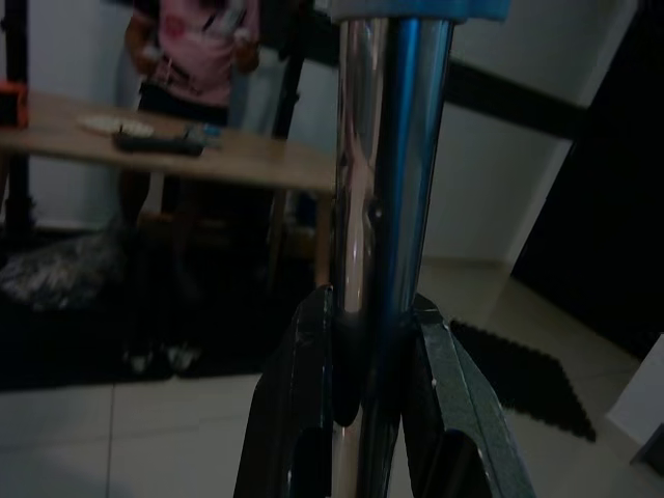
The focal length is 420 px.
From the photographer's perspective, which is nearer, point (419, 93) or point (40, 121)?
point (419, 93)

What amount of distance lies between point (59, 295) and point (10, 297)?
0.149 meters

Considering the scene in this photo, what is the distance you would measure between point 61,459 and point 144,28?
4.326 ft

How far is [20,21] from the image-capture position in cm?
118.2

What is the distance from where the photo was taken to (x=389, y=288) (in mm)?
79

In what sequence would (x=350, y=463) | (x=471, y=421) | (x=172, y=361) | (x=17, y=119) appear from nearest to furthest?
(x=471, y=421) < (x=350, y=463) < (x=17, y=119) < (x=172, y=361)

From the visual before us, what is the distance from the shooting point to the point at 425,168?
2.85 inches

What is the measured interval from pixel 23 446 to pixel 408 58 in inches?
46.79

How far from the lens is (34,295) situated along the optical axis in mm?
1262

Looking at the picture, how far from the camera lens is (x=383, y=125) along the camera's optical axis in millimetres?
70

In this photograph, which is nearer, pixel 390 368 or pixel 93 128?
pixel 390 368

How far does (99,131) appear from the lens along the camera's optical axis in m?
0.953

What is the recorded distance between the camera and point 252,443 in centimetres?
6.7

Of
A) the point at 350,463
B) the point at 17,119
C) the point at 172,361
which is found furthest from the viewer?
the point at 172,361

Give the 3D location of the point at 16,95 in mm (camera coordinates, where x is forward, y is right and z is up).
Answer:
(803, -624, 307)

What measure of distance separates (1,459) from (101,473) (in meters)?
0.203

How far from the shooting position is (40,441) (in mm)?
927

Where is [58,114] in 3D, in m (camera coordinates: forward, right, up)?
(0.991, -0.668, 0.333)

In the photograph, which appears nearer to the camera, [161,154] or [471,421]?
[471,421]

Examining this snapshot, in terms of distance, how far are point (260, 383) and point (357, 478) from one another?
0.127 ft

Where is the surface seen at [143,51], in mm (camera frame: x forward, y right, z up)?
(1342, -624, 659)

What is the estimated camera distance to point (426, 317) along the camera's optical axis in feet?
0.279
